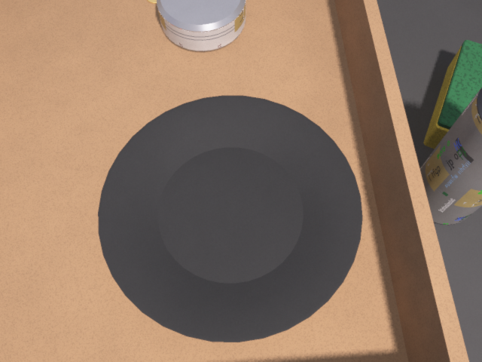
Q1. Let me check the distance from point x=394, y=126 to the plate @ x=230, y=219.
A1. Around 14.4 cm.

Q2. From where this photo was taken, how far away is the plate @ x=230, y=219?
A2. About 37.8 cm.

Q3. Distance, point x=248, y=166 to point x=65, y=227?
A3. approx 15.9 cm

Q4. does point x=106, y=4 sit closer to the lens than point x=248, y=166 does
Return a boolean.
A4. False

Q5. how about point x=394, y=126, is it farther than 20 cm from the camera
Return a boolean.
A5. True

